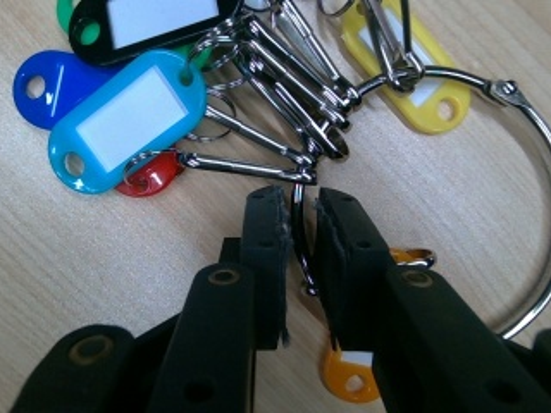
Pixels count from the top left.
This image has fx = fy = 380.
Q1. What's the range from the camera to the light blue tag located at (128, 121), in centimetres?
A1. 9.5 cm

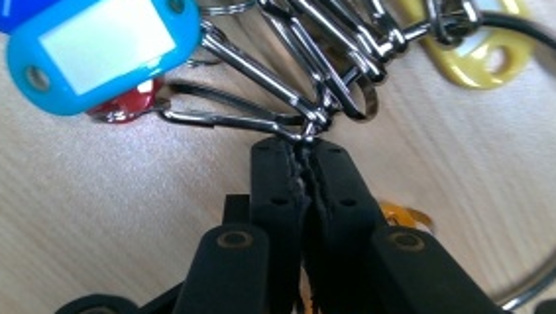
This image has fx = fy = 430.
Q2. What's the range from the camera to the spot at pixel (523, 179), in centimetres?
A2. 11.9 cm

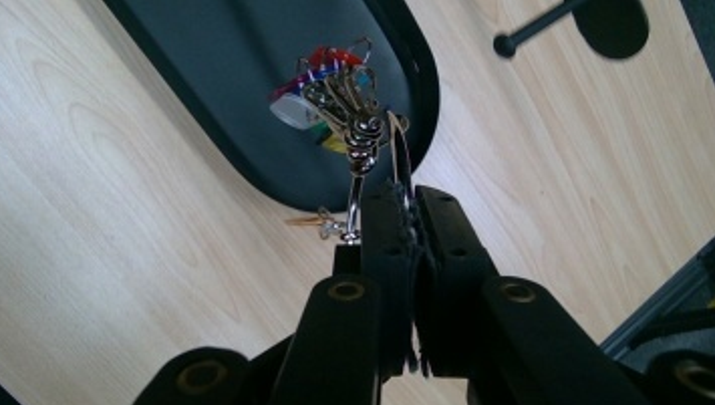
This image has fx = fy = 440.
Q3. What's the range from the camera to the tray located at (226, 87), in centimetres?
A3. 29.3 cm

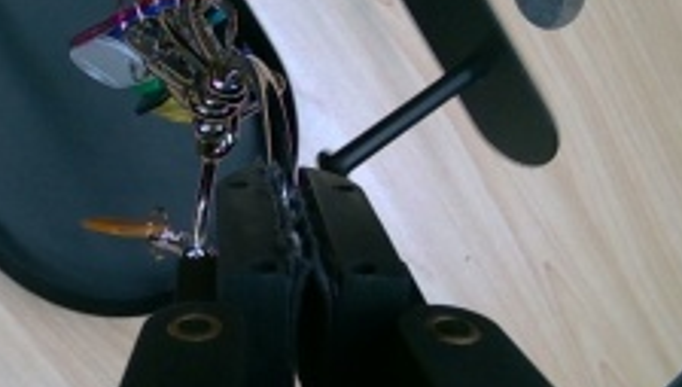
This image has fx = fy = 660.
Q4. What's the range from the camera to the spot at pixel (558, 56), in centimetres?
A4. 39.7 cm

